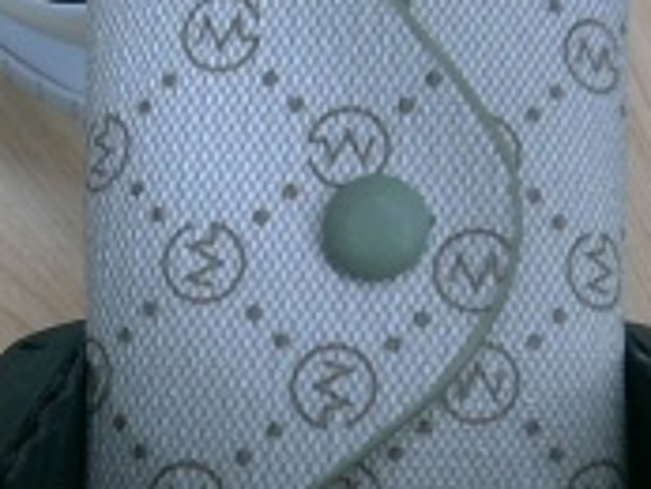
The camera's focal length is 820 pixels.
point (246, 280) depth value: 8 cm
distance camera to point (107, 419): 8 cm
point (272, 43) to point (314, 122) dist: 1 cm
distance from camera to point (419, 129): 8 cm
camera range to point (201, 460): 8 cm
